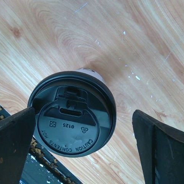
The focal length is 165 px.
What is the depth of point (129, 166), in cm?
30.8
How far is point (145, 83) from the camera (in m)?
0.257
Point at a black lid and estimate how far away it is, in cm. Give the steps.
Position in the image: (73, 113)
Opposite edges: (64, 71), (82, 156)
Span in the image = √((82 − 64)² + (156 − 71)²) = 87 px
True span ≈ 8.2 cm
Depth = focal length × true span / span in the image = 165 × 8.2 / 87 = 15.6 cm
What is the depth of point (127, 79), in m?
0.257
